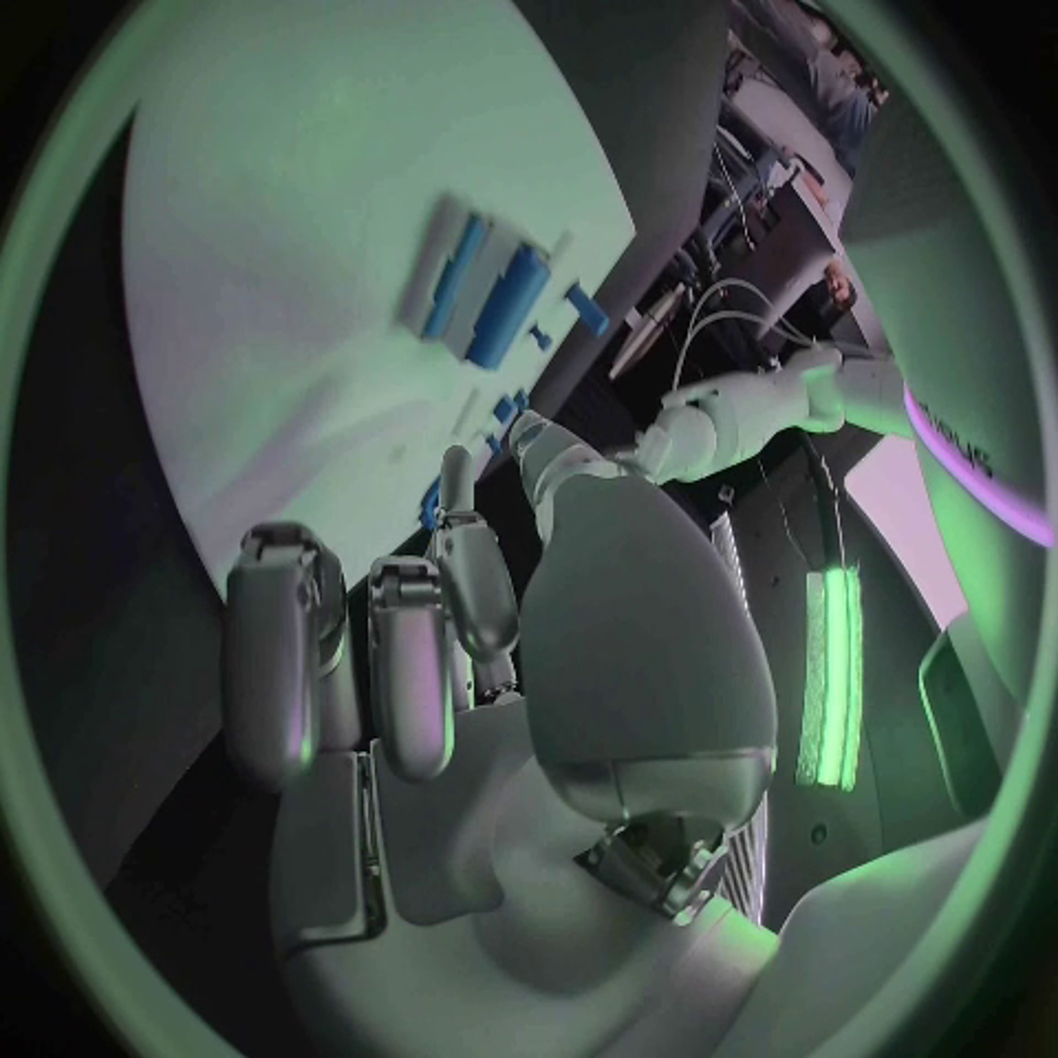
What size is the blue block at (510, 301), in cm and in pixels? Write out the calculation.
Physical size ≈ 5.9 cm
Edges: (476, 362), (538, 253)
Size in the image = √((538 - 476)² + (362 - 253)²) = 125 px
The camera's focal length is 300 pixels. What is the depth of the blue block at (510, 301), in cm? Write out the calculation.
Distance from the camera = focal length × physical size / size in the image = 300 × 5.9 / 125 = 14.2 cm
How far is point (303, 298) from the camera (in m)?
0.072
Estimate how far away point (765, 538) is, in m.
2.056
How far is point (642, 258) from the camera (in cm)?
36.4
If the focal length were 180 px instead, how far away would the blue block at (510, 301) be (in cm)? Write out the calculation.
Distance from the camera = focal length × physical size / size in the image = 180 × 5.9 / 125 = 8.5 cm
